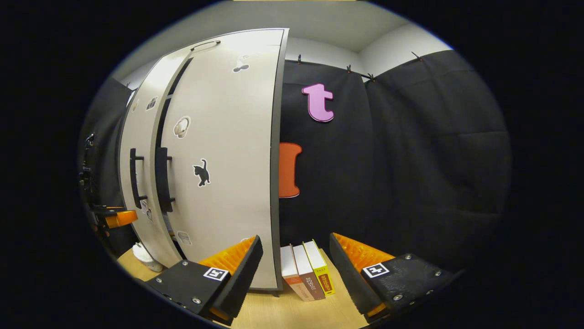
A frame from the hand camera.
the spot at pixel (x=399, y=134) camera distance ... 70.2cm
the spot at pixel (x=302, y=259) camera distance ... 35.9cm
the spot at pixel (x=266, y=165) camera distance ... 28.0cm
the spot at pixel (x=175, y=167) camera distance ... 24.1cm
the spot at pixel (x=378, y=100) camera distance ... 82.2cm
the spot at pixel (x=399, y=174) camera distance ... 70.2cm
